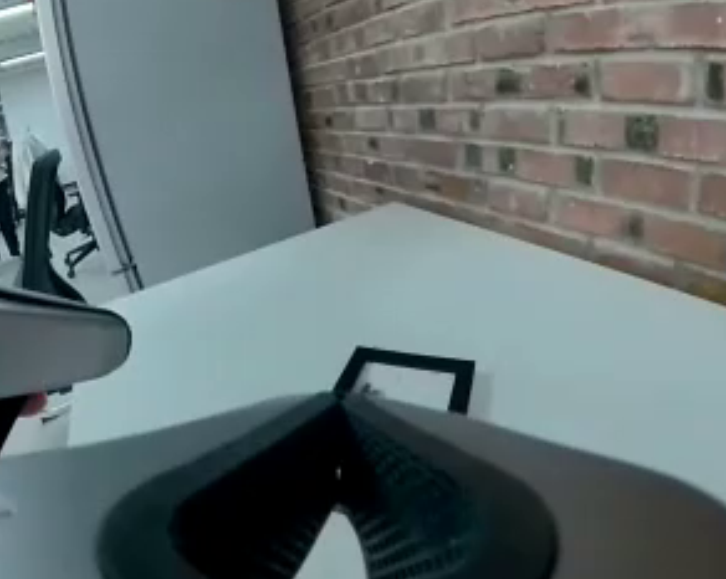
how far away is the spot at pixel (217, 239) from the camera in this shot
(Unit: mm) approx. 865 millimetres
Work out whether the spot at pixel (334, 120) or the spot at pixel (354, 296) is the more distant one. the spot at pixel (334, 120)
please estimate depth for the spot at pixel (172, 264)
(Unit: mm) approx. 820 millimetres
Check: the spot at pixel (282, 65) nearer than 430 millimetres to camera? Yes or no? no
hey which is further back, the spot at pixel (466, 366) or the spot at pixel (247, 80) the spot at pixel (247, 80)
